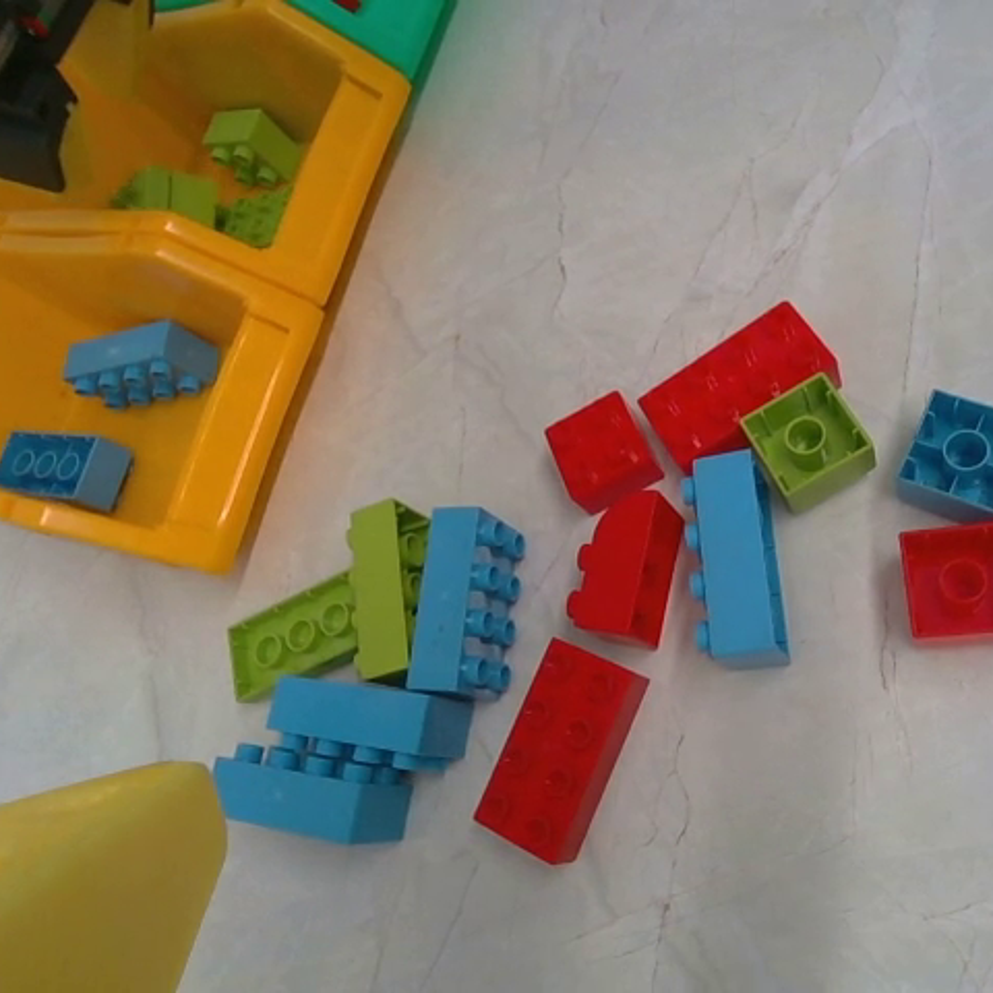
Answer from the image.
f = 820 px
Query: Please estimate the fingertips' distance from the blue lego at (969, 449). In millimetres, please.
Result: 192 millimetres
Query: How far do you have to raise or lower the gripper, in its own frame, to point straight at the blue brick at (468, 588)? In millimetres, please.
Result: down by 74 millimetres
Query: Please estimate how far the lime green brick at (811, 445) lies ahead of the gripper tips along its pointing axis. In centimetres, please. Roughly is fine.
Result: 18 centimetres
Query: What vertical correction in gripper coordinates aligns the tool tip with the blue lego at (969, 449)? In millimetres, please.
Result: down by 22 millimetres
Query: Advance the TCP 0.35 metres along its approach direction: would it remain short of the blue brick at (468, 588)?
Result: no
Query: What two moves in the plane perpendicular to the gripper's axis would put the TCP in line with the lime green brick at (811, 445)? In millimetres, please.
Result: right by 64 millimetres, down by 30 millimetres
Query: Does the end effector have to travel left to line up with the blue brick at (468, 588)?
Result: yes
